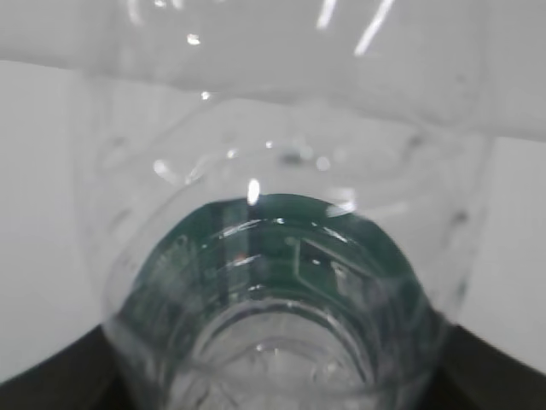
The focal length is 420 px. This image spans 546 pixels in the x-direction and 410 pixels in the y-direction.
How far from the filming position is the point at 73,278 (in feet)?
0.67

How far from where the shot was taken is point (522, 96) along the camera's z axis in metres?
0.37

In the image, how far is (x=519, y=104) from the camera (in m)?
0.37

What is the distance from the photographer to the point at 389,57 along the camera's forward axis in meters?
0.36

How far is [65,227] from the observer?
23.0 centimetres

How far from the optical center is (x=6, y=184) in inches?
10.00

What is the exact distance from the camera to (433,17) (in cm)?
33.9

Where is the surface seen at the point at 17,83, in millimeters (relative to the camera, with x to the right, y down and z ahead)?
(-219, -91, 359)

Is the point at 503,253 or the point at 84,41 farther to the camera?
the point at 84,41

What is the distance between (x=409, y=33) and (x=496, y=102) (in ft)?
0.34

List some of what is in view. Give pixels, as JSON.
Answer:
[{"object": "bottle", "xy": [273, 281]}]

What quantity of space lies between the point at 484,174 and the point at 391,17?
5.73 inches

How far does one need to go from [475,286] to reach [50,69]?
387 mm

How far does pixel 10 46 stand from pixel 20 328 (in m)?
0.33

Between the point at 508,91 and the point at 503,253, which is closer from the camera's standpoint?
the point at 503,253

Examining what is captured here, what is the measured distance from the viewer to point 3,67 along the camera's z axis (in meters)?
0.38

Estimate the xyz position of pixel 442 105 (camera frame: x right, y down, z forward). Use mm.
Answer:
(150, -76, 378)
